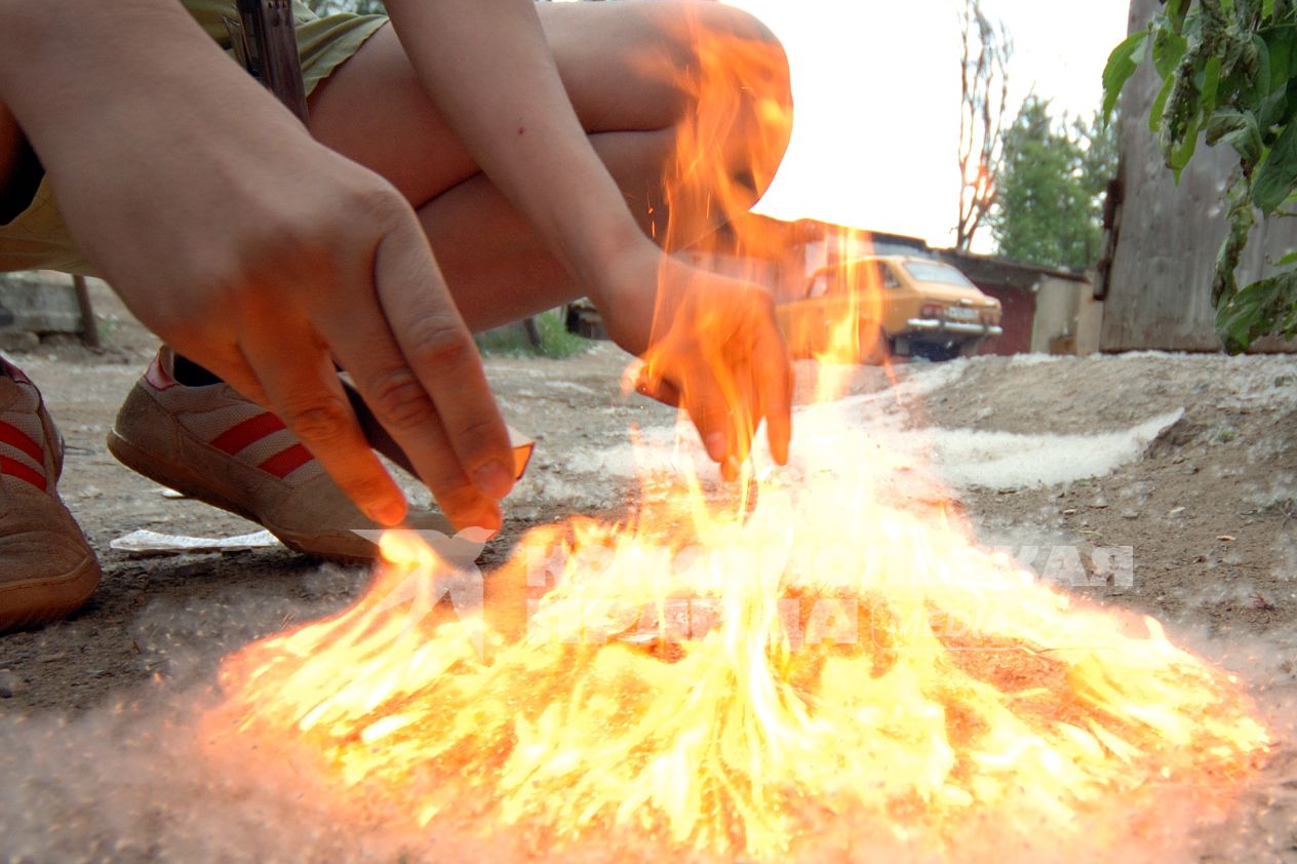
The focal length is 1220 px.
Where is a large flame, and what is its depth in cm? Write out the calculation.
Location: (743, 641)
Opposite edges: (237, 656), (1234, 684)
Size in the image = √((1234 − 237)² + (684 − 656)²) = 997 px
Physical size ≈ 44.8 cm
Distance = focal length × physical size / size in the image = 1220 × 44.8 / 997 = 54.8 cm
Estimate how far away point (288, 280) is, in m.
0.36
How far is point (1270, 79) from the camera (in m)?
0.70
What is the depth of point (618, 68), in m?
0.71
